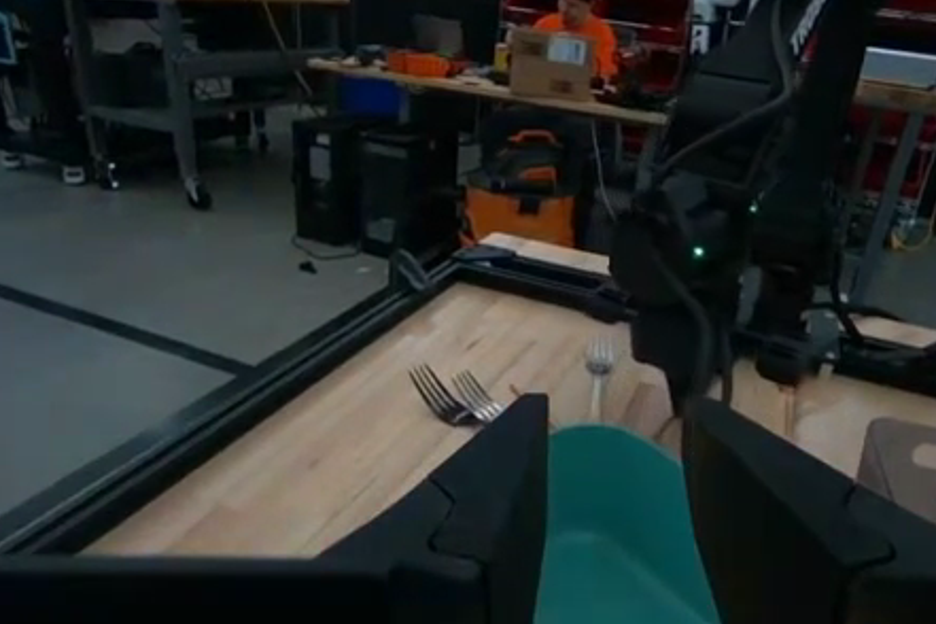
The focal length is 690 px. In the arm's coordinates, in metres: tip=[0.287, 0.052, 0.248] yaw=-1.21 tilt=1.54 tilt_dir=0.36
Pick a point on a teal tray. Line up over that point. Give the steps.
Teal tray: pixel (610, 561)
Where the gripper would land: below the image
Error right in the image ≈ 0.050 m
Error up in the image ≈ 0.251 m
Image right, in the arm's axes = (cos(yaw), sin(yaw)) = (cos(-1.21), sin(-1.21)) = (0.353, -0.936)
Image up, in the arm's axes = (-sin(yaw), cos(yaw)) = (0.936, 0.353)
Move = error right × image right + error up × image up = 0.050 × (0.353, -0.936) + 0.251 × (0.936, 0.353) = (0.253, 0.042) m
Goal = tip + move = (0.287, 0.052) + (0.253, 0.042) = (0.540, 0.094) m
Length of the move = √(0.253² + 0.042²) = 0.256 m
Lined up already (within 0.02 m)? 0.256 ≥ 0.02, so no
